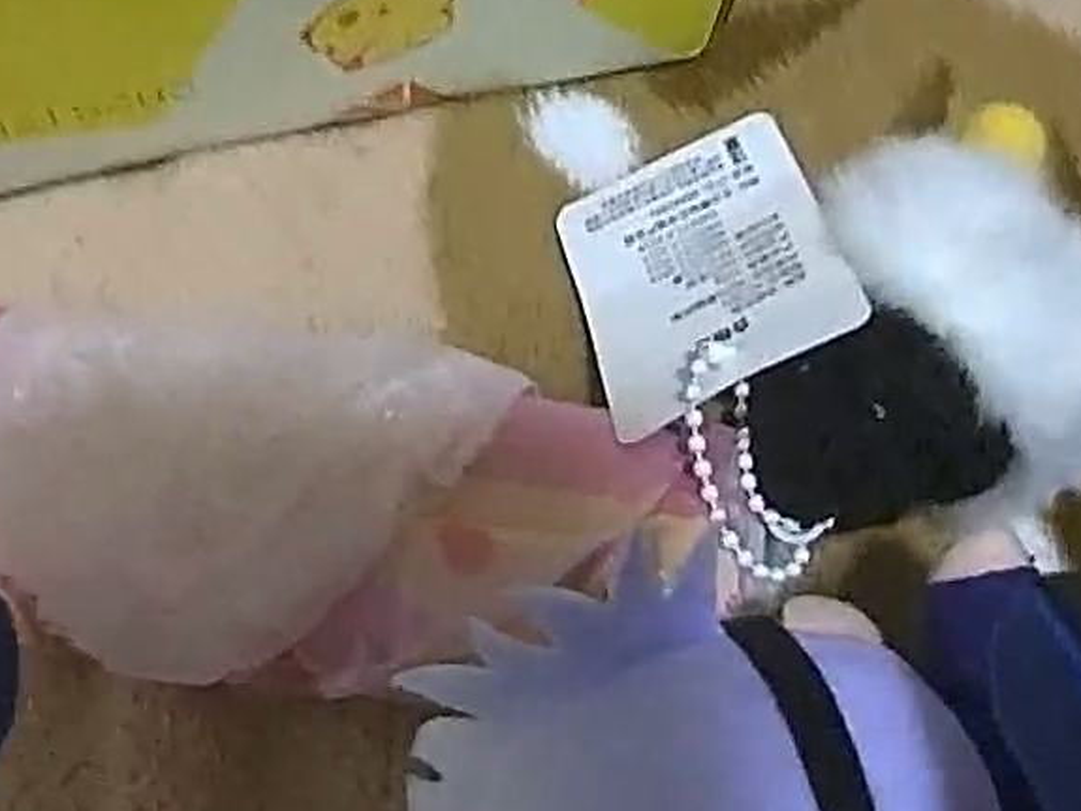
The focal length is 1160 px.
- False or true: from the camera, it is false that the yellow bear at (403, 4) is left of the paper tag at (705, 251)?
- False
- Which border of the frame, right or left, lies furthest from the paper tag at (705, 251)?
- Left
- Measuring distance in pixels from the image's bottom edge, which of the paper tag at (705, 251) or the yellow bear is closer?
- The paper tag
